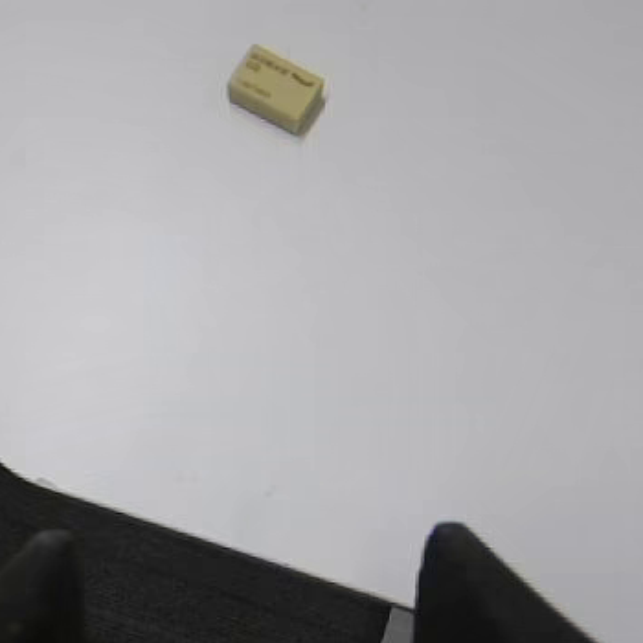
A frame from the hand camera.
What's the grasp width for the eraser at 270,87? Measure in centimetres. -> Close to 2.3 cm.
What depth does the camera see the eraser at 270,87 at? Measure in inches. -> It's roughly 13.6 in from the lens.
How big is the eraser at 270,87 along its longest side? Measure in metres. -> It measures roughly 0.035 m.
